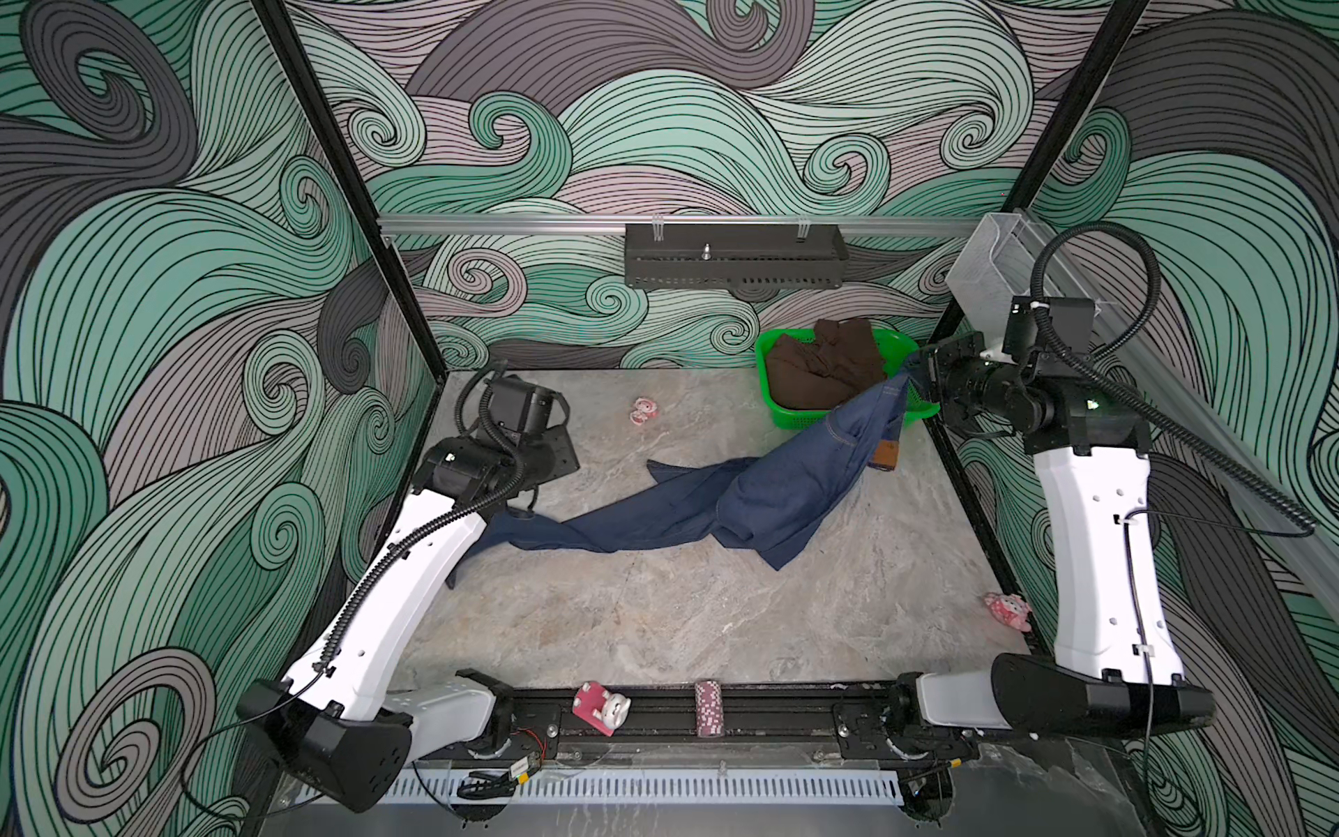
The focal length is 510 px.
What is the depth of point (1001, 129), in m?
0.869
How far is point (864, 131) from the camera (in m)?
0.877
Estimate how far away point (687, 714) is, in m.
0.769
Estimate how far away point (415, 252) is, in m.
1.043
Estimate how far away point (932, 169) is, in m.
0.926
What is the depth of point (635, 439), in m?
1.116
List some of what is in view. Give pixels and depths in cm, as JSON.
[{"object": "small pink white toy", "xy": [643, 408], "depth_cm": 113.3}, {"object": "pink dotted cylinder block", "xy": [709, 704], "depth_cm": 74.3}, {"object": "black base rail", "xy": [846, 719], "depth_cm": 74.2}, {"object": "pink white clip object", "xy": [607, 710], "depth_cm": 70.3}, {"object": "horizontal aluminium back rail", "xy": [832, 222], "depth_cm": 97.9}, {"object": "brown folded trousers", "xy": [793, 357], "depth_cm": 115.9}]
